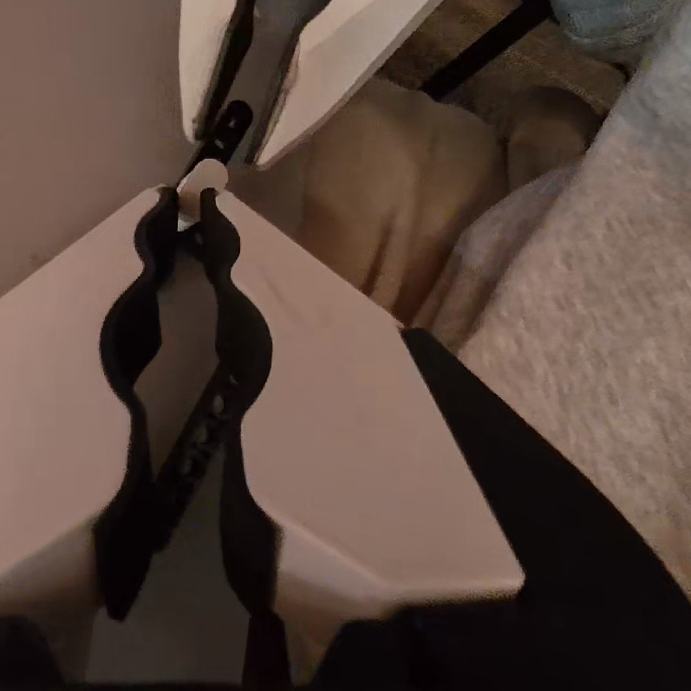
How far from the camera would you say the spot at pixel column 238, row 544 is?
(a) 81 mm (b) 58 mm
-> a
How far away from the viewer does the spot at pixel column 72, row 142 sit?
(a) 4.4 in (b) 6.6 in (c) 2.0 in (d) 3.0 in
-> b
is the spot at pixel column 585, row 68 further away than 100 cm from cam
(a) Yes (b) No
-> b
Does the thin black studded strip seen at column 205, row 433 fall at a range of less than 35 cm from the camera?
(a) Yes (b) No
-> a
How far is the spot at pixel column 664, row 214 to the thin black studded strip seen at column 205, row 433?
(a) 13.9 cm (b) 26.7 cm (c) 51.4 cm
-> a
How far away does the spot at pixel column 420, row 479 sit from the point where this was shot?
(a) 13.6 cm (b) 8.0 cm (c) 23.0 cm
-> b
